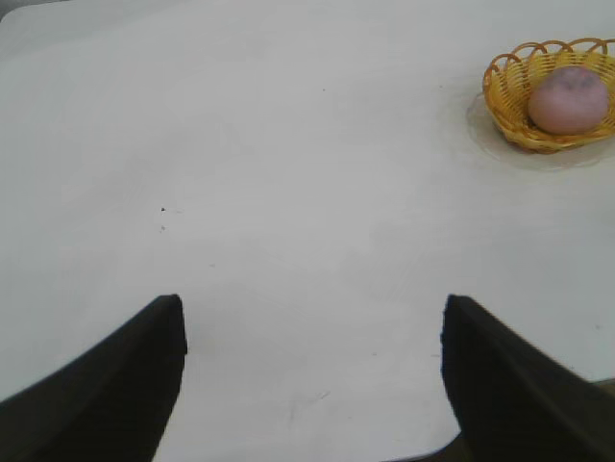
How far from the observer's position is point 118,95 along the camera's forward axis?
522 mm

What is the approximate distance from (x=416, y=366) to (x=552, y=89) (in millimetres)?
270

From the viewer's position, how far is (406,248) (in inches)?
16.01

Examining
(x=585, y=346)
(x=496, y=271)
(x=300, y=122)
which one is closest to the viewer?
(x=585, y=346)

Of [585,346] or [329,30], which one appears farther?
[329,30]

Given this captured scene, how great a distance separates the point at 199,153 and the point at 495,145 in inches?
11.02

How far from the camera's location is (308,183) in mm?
449

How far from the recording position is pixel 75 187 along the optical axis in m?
0.454

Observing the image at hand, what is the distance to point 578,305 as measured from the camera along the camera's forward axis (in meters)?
0.372

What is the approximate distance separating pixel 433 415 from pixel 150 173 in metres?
0.316

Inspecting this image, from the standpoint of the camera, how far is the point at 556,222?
41.6 centimetres

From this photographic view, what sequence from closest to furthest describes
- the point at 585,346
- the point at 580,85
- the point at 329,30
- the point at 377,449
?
the point at 377,449 → the point at 585,346 → the point at 580,85 → the point at 329,30

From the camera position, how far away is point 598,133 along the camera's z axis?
0.439m

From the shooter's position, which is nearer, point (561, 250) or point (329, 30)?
point (561, 250)

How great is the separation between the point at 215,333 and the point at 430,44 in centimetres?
39.4

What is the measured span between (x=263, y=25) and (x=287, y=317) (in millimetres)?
370

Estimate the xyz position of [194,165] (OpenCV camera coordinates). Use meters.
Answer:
(-0.112, -0.050, 0.466)

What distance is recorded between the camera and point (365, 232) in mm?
417

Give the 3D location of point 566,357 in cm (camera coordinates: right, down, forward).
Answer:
(17.7, 9.7, 35.0)

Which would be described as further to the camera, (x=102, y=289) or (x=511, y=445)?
(x=102, y=289)

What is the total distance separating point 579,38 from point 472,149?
0.678ft

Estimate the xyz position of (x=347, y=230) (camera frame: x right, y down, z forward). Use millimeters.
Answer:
(28, 10, 419)

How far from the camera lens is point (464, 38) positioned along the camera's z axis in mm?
563
